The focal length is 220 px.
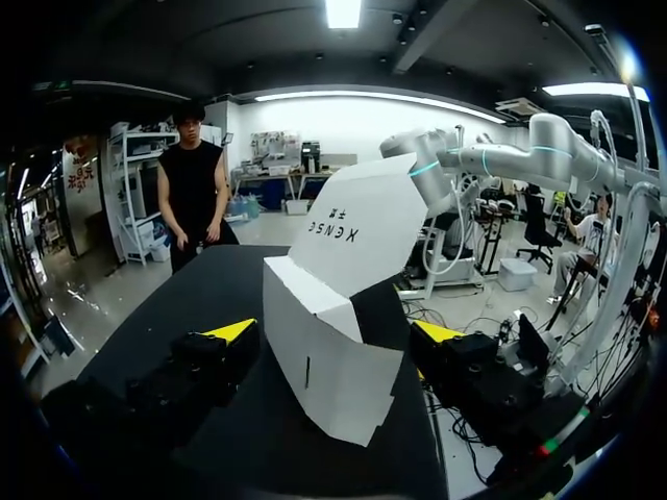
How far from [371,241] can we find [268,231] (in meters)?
3.228

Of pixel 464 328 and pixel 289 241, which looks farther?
pixel 289 241

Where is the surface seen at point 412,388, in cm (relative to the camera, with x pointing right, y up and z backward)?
(12.0, -22.4, -27.5)

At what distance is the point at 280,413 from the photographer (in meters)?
0.236

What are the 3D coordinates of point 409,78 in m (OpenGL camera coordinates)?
(1.531, 3.449, -3.425)

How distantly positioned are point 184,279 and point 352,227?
58.8cm

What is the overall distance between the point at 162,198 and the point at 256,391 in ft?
4.281

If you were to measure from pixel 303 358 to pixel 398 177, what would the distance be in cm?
20.5

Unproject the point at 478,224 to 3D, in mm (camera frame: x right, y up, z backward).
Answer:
(2803, 389, -3634)

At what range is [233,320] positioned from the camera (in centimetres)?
41.6

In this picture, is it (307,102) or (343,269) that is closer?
(343,269)

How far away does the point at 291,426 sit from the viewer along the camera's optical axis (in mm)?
217

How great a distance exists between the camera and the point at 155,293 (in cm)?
46.8

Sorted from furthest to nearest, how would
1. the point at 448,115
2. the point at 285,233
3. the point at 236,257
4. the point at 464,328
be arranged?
the point at 448,115 → the point at 285,233 → the point at 464,328 → the point at 236,257

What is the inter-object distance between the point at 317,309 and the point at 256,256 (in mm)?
588

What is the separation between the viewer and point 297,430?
0.694 ft

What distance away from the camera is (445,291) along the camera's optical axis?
5.772 ft

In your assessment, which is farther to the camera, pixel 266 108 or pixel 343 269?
pixel 266 108

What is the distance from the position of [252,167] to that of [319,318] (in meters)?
4.682

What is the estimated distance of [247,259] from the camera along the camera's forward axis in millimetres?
685

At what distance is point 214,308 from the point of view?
1.460ft

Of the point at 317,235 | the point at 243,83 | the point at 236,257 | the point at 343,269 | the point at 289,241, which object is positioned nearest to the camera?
the point at 343,269

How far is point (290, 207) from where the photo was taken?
407.8cm
